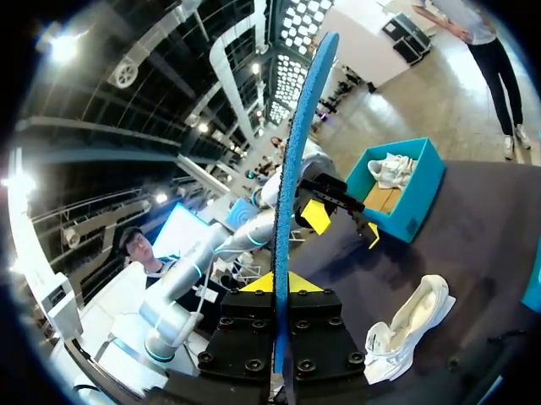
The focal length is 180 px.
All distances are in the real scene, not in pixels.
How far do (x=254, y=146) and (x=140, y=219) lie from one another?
5487mm

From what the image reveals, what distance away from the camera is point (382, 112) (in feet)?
10.187

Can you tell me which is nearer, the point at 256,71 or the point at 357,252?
the point at 357,252

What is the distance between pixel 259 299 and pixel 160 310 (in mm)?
506

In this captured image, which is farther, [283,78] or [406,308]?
[283,78]

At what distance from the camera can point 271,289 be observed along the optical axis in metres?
0.091

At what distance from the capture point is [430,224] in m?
0.381

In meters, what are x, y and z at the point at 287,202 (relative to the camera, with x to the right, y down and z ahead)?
(0.002, -0.002, 0.076)

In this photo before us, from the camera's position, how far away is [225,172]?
7216 millimetres

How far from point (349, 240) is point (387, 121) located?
322.8cm

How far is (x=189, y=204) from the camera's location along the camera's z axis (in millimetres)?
6834

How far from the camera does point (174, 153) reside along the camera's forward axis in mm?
5631

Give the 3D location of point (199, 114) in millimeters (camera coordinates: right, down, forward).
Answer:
(-3085, -3495, 5499)

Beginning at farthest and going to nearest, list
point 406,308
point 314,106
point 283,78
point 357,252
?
point 283,78 → point 357,252 → point 406,308 → point 314,106

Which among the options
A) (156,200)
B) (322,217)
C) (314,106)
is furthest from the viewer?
(156,200)

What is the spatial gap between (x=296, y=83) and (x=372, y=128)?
4.907 metres

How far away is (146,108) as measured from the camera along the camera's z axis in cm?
323.9

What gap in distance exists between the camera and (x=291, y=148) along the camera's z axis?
69mm

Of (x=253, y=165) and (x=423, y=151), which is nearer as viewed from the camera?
(x=423, y=151)

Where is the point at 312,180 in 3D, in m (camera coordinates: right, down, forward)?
(0.047, -0.042, 0.277)

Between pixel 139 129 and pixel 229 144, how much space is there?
13.557ft

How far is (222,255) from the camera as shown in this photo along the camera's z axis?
2.187 feet

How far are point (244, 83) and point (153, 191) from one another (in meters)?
5.600
